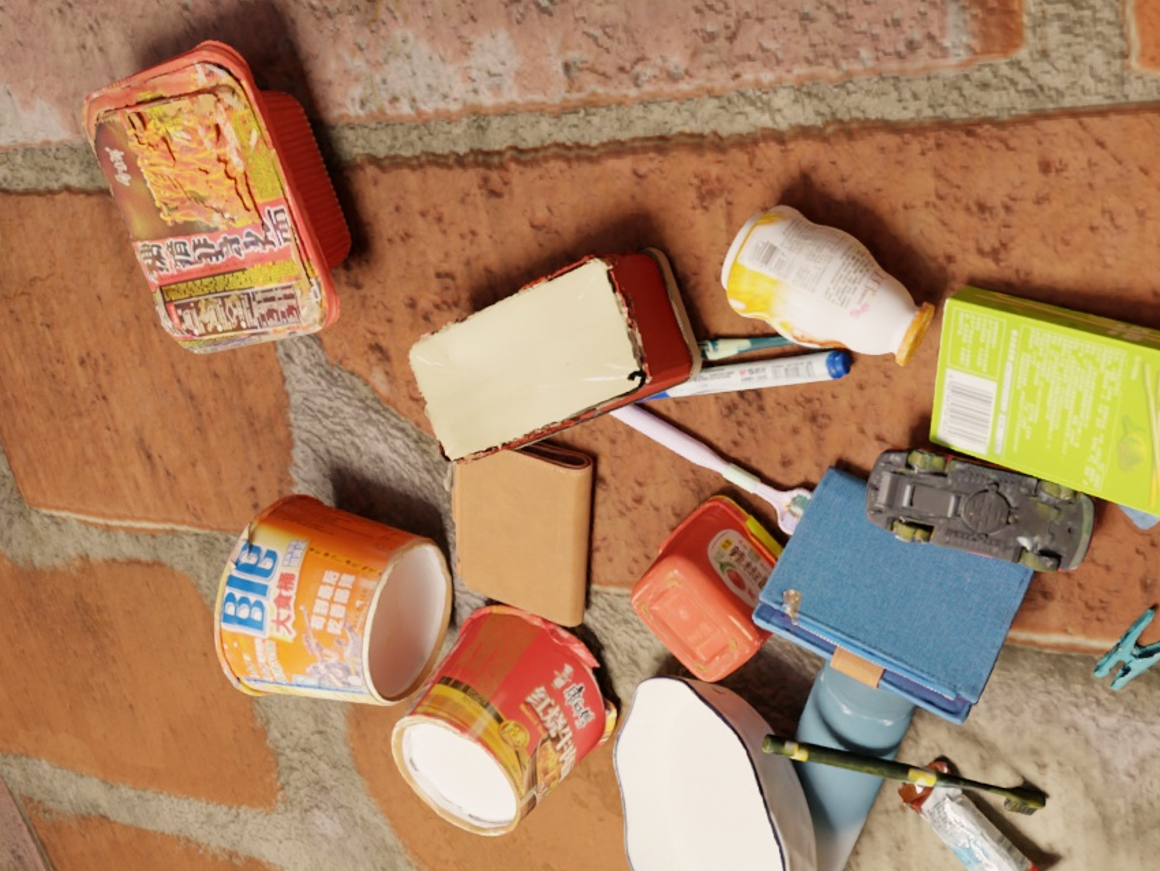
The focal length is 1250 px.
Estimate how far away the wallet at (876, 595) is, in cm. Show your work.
Edges: (787, 541), (1002, 648)
Actual size across the view ≈ 13.6 cm
Apparent size = √((1002 - 787)² + (648 - 541)²) = 240 px
Distance from the camera = focal length × actual size / apparent size = 1250 × 13.6 / 240 = 70.8 cm
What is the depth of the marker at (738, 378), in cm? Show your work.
Edges: (650, 397), (848, 372)
Actual size across the view ≈ 11.8 cm
Apparent size = √((848 - 650)² + (397 - 372)²) = 200 px
Distance from the camera = focal length × actual size / apparent size = 1250 × 11.8 / 200 = 73.8 cm
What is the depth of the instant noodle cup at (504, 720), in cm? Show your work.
Edges: (580, 639), (420, 798)
Actual size across the view ≈ 16.1 cm
Apparent size = √((580 - 420)² + (798 - 639)²) = 226 px
Distance from the camera = focal length × actual size / apparent size = 1250 × 16.1 / 226 = 89.0 cm
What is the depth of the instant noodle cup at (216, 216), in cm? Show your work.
Edges: (170, 60), (281, 339)
Actual size across the view ≈ 19.8 cm
Apparent size = √((281 - 170)² + (339 - 60)²) = 300 px
Distance from the camera = focal length × actual size / apparent size = 1250 × 19.8 / 300 = 82.5 cm
